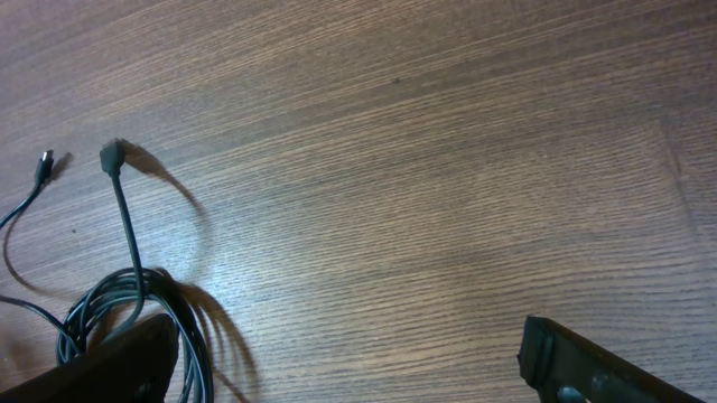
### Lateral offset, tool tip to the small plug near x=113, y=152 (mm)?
Left 172 millimetres

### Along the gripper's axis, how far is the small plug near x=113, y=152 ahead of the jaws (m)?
Approx. 0.172 metres

